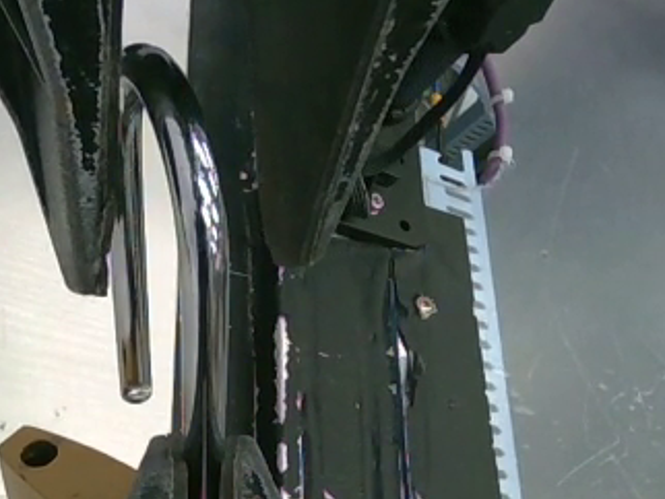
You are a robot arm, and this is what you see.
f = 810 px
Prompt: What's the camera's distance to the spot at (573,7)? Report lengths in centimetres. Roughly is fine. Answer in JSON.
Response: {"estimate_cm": 62}

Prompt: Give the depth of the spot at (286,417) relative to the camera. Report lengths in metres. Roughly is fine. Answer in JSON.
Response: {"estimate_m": 0.32}

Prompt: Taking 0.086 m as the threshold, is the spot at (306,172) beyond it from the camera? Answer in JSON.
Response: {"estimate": true}

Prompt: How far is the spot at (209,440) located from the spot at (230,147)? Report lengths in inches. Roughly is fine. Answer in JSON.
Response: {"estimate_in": 11}

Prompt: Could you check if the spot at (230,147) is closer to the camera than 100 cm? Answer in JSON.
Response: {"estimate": true}

